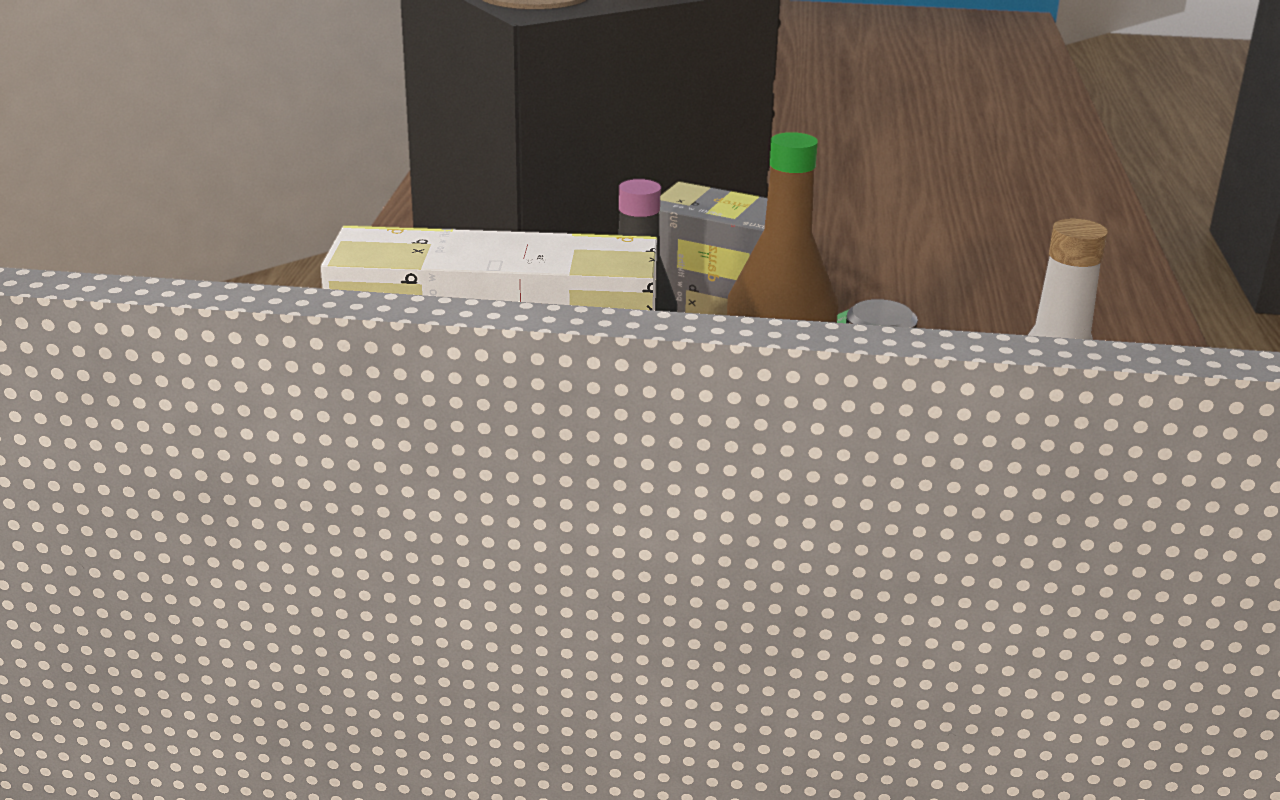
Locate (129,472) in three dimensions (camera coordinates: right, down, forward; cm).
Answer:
(-16.8, 2.4, 50.0)

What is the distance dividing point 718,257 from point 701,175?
24.7cm

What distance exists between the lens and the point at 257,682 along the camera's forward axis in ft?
1.766

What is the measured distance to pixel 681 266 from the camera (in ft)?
4.046

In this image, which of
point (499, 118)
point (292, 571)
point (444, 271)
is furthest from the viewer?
point (499, 118)

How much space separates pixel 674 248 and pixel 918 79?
3.314 feet

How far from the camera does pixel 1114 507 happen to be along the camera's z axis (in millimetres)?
465

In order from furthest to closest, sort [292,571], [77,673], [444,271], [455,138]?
1. [455,138]
2. [444,271]
3. [77,673]
4. [292,571]

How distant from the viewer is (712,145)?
1.433m

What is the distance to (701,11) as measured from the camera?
1362 millimetres

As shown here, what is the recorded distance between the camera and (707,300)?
123.7cm

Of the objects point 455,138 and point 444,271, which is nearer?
point 444,271

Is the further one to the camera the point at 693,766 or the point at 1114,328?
the point at 1114,328

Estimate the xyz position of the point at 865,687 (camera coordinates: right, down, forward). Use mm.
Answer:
(75, 96, 509)

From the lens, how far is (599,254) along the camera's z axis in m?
0.863

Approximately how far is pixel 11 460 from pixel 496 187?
90.5 centimetres

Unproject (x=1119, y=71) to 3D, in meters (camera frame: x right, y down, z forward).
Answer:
(1.551, -1.063, 4.924)

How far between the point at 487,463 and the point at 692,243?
0.756 meters

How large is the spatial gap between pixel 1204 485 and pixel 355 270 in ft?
1.689

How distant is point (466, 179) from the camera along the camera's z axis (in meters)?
1.433

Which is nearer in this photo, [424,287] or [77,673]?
[77,673]

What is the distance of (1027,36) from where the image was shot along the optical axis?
2318 mm

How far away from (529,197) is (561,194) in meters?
0.033
